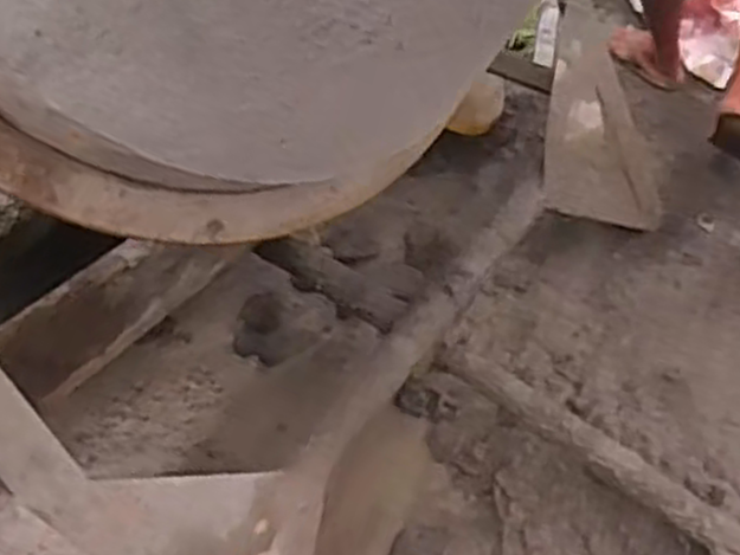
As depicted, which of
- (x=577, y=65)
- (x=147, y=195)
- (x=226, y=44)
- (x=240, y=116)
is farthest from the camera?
(x=577, y=65)

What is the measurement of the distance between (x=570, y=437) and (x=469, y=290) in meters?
0.241

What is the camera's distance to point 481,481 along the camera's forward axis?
4.552 ft

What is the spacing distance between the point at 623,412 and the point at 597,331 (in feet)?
0.545

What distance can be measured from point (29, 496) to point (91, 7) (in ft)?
1.585

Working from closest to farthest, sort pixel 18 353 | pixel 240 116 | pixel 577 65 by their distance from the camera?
pixel 240 116, pixel 18 353, pixel 577 65

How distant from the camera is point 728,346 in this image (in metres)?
1.461

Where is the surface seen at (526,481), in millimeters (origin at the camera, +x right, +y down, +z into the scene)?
(220, 284, 1361)

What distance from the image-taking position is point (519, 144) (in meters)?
1.755

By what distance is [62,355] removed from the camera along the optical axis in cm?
126.1

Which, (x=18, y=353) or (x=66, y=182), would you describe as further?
(x=18, y=353)

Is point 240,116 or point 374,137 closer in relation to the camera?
point 240,116

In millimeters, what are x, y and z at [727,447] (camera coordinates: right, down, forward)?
(495, 233, 1330)

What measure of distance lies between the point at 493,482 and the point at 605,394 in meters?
0.208

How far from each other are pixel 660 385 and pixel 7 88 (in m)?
1.017

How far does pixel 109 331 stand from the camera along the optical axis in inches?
50.61

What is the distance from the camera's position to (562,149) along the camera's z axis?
57.29 inches

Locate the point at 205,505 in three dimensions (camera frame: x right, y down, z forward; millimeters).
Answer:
(-182, 250, 1070)

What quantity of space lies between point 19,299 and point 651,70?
4.097 ft

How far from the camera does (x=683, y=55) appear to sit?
1897mm

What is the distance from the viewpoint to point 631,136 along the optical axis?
59.91 inches

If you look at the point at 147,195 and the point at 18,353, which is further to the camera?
the point at 18,353

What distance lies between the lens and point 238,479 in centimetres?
109.4
